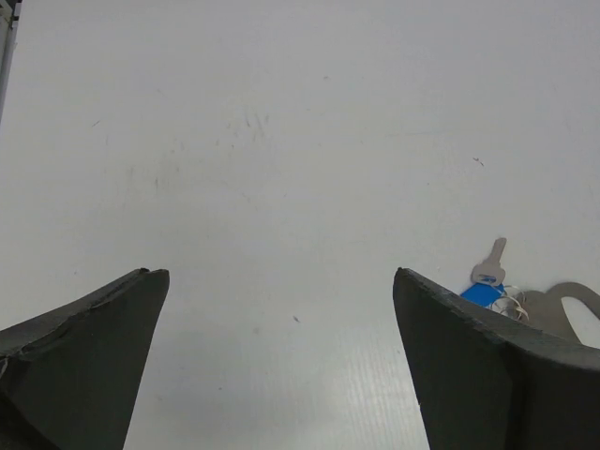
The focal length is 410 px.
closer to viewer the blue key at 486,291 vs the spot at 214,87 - The blue key at 486,291.
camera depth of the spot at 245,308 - 35.4 cm.
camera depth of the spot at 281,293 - 35.9 cm.
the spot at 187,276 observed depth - 36.6 cm.
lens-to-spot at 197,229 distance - 38.1 cm.
